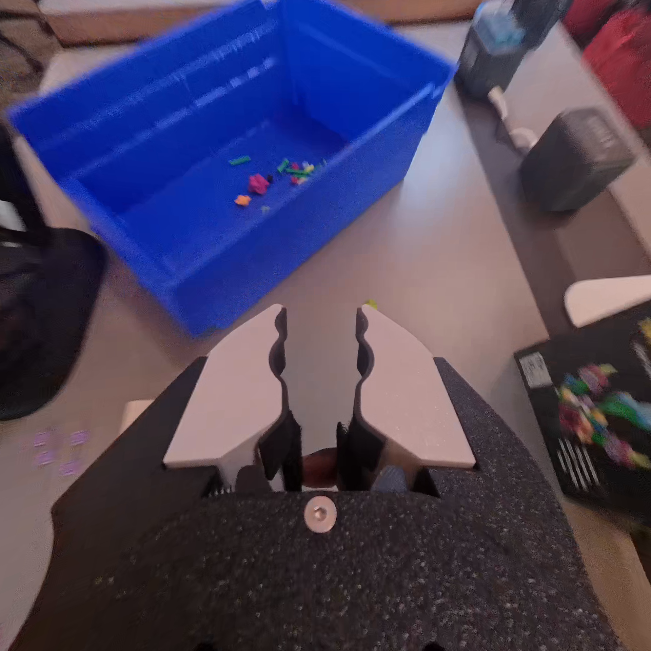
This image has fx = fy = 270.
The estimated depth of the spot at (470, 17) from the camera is 17in.
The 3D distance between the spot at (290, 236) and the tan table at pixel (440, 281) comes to 6in.
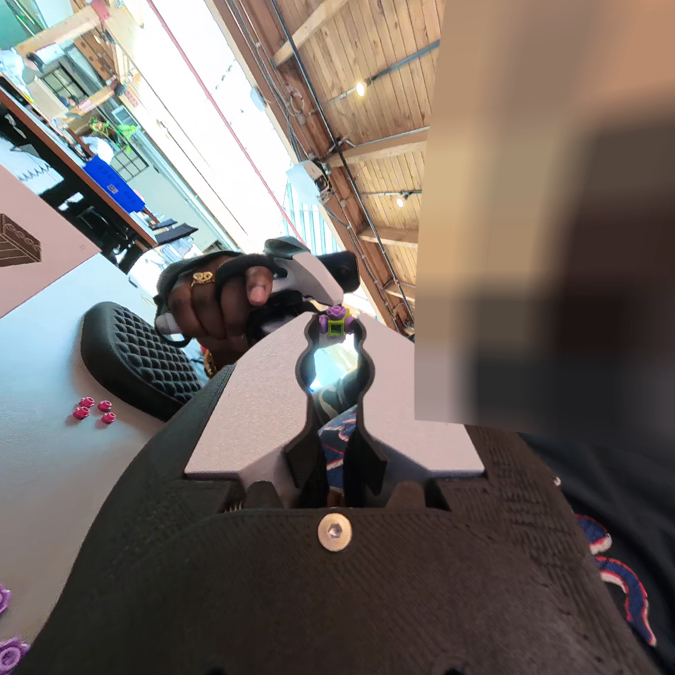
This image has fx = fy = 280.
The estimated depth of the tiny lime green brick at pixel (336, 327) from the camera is 6in.
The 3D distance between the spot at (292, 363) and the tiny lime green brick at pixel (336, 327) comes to 2in.
